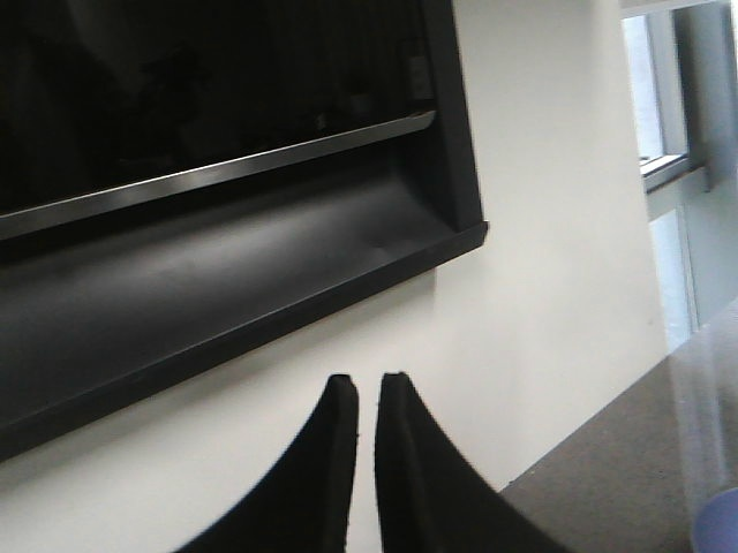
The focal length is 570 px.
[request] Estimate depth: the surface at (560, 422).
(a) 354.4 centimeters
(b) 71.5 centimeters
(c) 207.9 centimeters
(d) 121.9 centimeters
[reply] b
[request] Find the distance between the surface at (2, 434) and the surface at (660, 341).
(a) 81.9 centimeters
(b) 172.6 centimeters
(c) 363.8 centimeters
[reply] a
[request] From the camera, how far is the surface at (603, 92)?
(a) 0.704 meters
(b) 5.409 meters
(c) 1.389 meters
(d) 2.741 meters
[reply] a
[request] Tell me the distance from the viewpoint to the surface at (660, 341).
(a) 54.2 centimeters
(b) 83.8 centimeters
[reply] b
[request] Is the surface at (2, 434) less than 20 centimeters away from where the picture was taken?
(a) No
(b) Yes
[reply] a
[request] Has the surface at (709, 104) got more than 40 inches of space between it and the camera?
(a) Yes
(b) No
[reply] a
